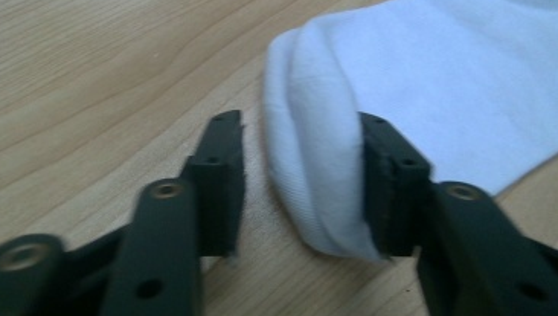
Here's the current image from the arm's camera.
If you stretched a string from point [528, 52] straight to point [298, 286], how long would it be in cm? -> 13.8cm
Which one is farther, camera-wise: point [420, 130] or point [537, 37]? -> Point [537, 37]
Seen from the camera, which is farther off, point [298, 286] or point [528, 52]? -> Point [528, 52]
